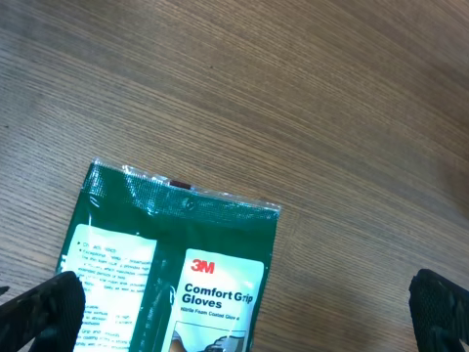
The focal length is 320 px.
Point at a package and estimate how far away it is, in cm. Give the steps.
Pixel: (166, 250)
Edge pixels: (63, 249), (262, 296)
Span in the image = sqrt((262 - 63)^2 + (296 - 249)^2) = 204 px
Physical span: about 13.7 cm
Depth = focal length * physical span / span in the image = 320 * 13.7 / 204 = 21.5 cm
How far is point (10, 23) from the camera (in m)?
0.205
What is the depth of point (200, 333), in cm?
20.9
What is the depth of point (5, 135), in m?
0.198
